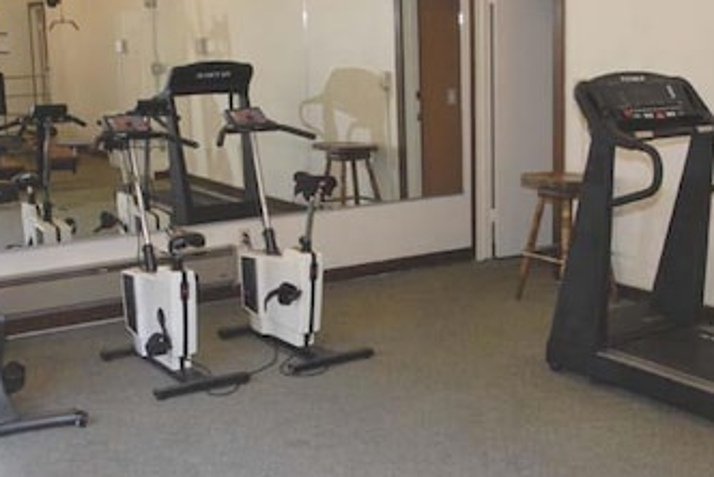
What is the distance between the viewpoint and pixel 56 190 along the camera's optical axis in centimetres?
617

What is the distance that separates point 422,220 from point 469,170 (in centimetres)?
51

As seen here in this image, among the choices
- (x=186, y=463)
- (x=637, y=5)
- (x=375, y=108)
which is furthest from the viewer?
(x=375, y=108)

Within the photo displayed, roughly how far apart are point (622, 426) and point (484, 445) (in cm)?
63

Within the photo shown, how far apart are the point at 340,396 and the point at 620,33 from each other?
2870 mm

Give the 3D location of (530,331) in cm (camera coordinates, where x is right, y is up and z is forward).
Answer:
(96, -52, 589)

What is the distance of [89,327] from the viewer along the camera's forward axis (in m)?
6.25

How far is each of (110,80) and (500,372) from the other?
2.89 metres

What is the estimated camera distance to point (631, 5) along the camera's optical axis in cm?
618

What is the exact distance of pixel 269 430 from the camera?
15.0 ft

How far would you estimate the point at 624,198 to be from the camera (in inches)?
180

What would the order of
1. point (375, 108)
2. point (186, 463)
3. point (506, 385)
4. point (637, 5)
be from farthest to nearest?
1. point (375, 108)
2. point (637, 5)
3. point (506, 385)
4. point (186, 463)

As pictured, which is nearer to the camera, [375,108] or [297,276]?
[297,276]

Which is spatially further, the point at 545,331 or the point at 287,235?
the point at 287,235

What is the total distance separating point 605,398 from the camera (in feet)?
15.8

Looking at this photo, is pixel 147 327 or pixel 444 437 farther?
pixel 147 327

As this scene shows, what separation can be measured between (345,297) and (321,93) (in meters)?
1.42

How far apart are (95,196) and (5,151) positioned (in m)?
0.64

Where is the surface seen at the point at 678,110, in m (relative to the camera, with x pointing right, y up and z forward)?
(1.48, 0.59, 4.87)

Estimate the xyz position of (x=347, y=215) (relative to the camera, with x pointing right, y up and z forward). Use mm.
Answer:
(-62, 150, 7144)

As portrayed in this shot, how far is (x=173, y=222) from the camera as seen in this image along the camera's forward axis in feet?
21.5

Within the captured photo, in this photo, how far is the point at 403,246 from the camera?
7391 mm

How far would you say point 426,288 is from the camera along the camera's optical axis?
6.89 metres
